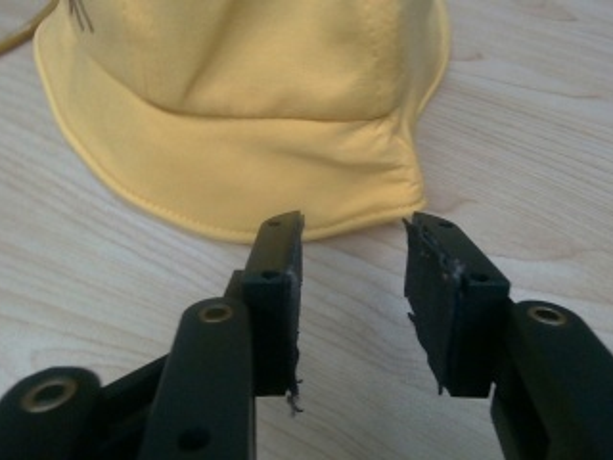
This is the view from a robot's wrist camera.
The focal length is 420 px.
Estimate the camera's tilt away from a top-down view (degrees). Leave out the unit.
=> 28
